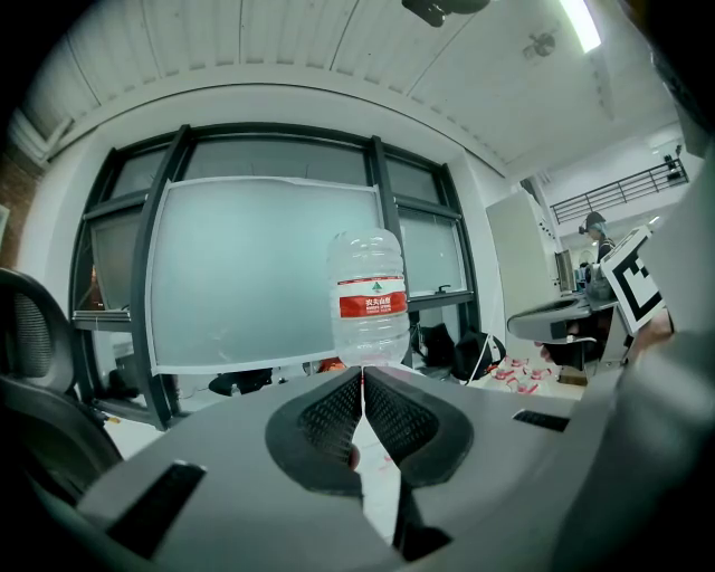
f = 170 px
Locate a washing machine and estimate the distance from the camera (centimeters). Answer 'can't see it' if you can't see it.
can't see it
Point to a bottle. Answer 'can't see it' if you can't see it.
(366, 299)
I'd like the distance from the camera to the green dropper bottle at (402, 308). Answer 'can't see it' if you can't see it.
can't see it
